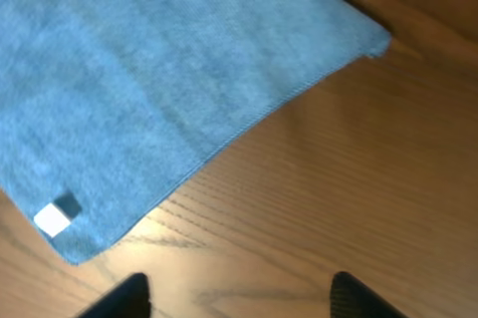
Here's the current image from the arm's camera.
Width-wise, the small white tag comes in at two centimetres.
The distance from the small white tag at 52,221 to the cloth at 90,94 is eleven centimetres.
